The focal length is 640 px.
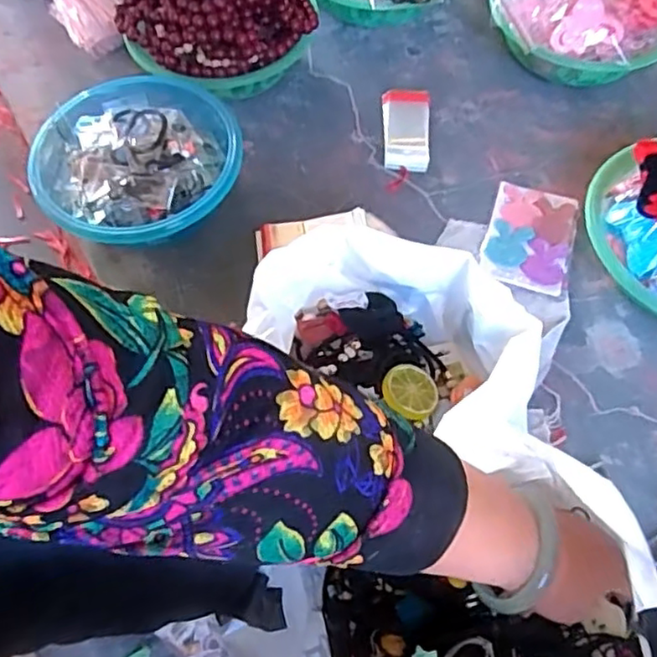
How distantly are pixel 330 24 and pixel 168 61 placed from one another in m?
0.251

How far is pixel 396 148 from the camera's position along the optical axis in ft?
2.551

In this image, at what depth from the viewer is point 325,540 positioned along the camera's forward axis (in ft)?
0.988

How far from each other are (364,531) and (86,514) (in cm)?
13.2

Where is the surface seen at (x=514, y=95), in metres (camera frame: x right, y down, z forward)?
(0.247, -0.308, 0.849)

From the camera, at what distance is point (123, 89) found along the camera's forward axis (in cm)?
74.7

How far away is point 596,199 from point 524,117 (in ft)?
0.651

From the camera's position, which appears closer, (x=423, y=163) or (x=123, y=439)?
(x=123, y=439)

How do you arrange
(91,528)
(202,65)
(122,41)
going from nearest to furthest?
(91,528) < (202,65) < (122,41)

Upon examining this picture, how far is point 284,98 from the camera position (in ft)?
2.769

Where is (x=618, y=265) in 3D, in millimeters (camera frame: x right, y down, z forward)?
(296, -65, 656)

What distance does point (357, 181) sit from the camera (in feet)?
2.539

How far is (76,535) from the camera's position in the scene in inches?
10.33

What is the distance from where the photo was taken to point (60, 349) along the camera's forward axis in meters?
0.208

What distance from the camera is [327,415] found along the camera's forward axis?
11.30 inches

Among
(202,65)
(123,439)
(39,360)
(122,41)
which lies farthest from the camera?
(122,41)

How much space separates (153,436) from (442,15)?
2.822 feet

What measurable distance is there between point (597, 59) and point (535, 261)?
28.1cm

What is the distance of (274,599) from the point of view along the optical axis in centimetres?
44.6

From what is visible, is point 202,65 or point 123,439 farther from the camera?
point 202,65

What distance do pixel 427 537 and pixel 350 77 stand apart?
0.691 meters

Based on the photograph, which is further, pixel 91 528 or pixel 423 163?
pixel 423 163

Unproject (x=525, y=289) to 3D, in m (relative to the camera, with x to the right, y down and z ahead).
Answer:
(0.212, -0.042, 0.691)
